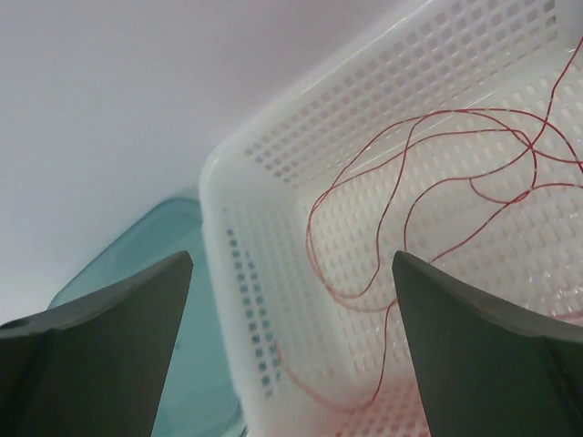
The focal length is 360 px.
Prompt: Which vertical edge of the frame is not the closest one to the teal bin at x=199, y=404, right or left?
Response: Right.

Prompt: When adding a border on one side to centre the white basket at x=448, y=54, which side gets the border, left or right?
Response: Right.

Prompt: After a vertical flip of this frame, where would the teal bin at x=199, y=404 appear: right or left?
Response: Left.

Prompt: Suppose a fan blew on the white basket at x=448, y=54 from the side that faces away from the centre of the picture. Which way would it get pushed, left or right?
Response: Left.

